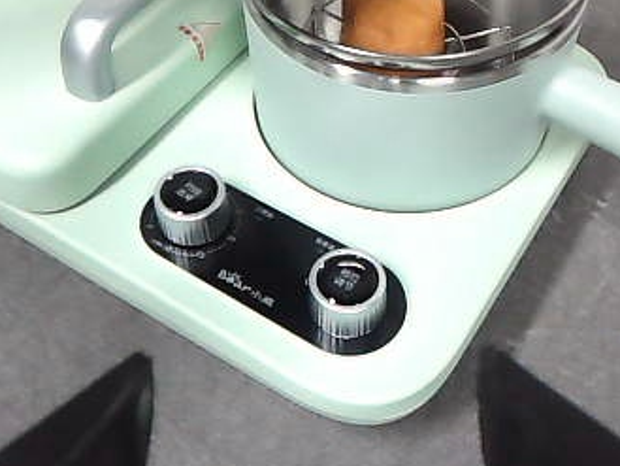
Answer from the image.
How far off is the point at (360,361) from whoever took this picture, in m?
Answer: 0.355
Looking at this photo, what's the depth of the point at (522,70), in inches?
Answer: 13.5
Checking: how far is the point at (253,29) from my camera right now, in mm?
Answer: 371
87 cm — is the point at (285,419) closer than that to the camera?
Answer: yep
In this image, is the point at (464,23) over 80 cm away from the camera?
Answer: nope
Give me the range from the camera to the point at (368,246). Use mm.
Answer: 390
